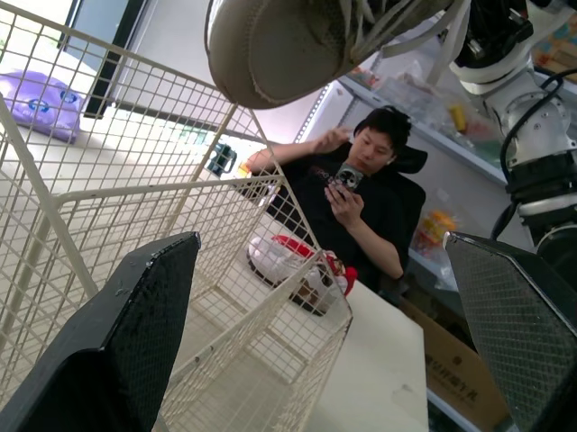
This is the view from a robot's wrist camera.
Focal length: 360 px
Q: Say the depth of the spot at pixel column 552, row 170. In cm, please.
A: around 32.7 cm
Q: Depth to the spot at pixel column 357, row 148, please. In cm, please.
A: around 104.7 cm
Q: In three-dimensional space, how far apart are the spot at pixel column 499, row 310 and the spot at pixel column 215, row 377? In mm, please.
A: around 314 mm
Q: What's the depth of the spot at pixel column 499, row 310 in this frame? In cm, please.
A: around 7.6 cm
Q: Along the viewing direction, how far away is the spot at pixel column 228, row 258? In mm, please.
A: around 432 mm
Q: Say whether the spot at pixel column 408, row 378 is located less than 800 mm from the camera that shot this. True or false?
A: true
